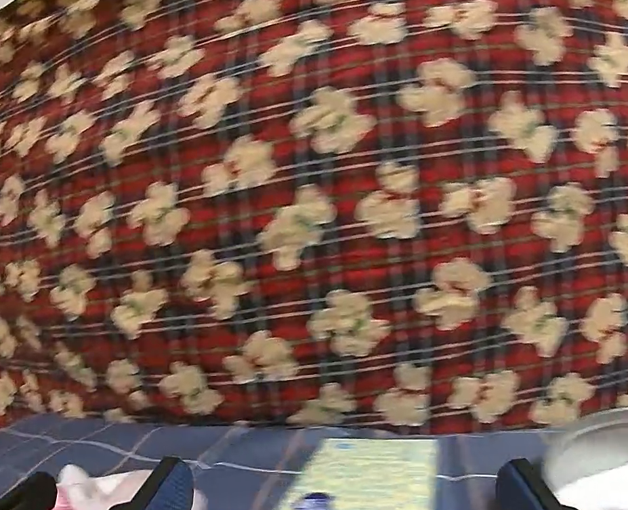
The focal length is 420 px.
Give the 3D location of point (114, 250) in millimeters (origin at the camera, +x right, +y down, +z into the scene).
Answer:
(-236, -15, 458)

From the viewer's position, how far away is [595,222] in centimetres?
38.2

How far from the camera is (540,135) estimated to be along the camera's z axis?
387 mm

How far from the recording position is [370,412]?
43.1 cm

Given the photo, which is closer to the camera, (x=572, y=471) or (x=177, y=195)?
(x=572, y=471)

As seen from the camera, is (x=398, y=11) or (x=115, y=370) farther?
(x=115, y=370)

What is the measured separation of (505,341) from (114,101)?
1.818ft

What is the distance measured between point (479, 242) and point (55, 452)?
531 millimetres

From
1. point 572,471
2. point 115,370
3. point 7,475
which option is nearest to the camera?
point 572,471

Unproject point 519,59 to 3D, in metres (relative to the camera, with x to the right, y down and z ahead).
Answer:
(0.212, -0.226, 0.379)

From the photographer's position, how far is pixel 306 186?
16.41 inches

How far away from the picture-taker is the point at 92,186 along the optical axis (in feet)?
1.530

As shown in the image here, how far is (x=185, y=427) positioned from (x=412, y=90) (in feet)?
1.486

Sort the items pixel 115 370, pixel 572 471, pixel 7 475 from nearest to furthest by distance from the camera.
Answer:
pixel 572 471 < pixel 7 475 < pixel 115 370

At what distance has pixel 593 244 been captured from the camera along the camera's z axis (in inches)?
15.13

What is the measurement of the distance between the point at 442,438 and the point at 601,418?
0.595 feet

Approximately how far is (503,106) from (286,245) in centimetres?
27.1

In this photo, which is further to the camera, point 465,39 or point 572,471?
point 465,39

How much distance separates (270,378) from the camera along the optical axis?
0.439m

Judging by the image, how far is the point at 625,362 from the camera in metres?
0.375

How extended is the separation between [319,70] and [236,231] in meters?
0.193

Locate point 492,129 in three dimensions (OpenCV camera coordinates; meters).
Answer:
(0.179, -0.139, 0.393)

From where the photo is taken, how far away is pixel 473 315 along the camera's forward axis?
1.320 feet
